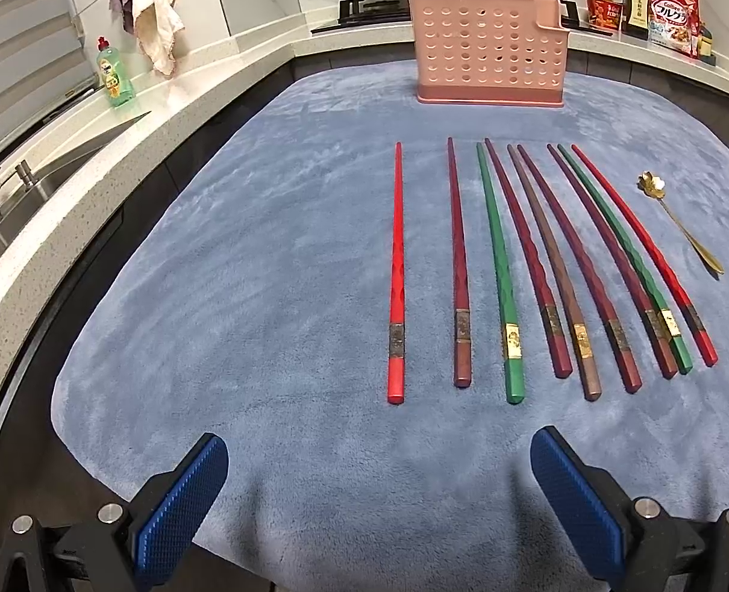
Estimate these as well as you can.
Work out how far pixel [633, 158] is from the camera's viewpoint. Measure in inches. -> 11.0
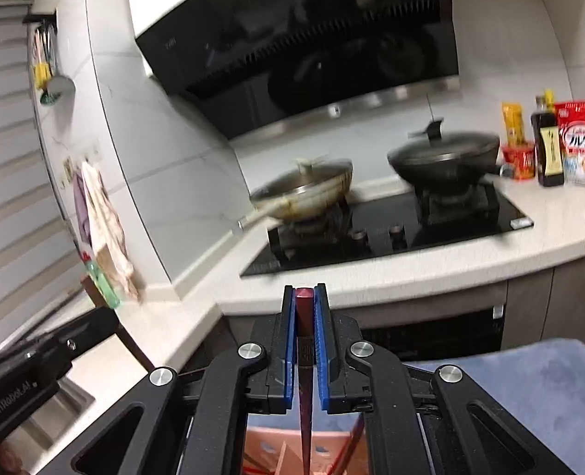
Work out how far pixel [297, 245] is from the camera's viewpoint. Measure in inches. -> 32.6
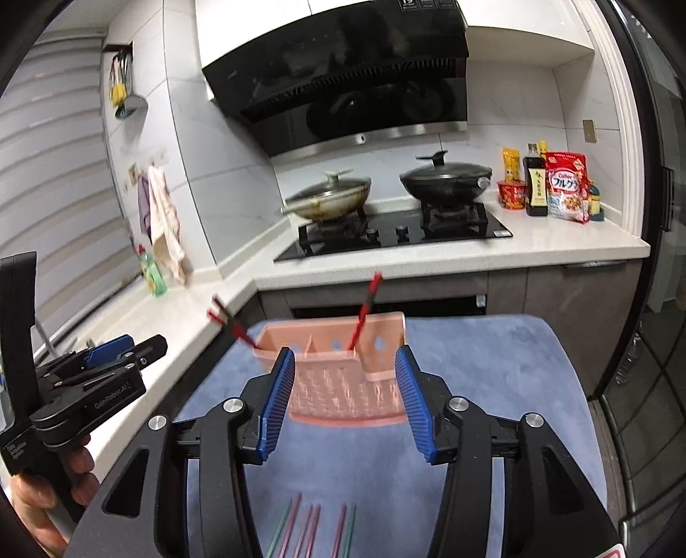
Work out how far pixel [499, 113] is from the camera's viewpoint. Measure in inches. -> 32.3
